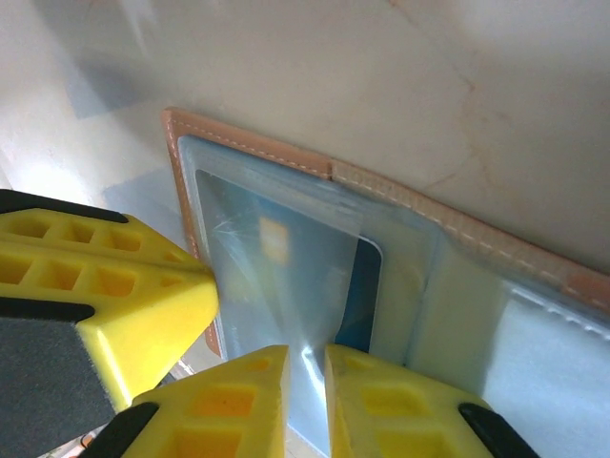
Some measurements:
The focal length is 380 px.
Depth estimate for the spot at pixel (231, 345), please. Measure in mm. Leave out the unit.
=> 131
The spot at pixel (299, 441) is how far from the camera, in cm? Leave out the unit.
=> 15.2
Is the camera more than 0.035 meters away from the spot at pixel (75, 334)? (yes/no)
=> yes
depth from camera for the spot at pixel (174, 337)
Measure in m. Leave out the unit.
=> 0.104
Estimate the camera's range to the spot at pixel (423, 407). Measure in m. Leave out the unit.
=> 0.066
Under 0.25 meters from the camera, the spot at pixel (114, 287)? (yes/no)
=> yes
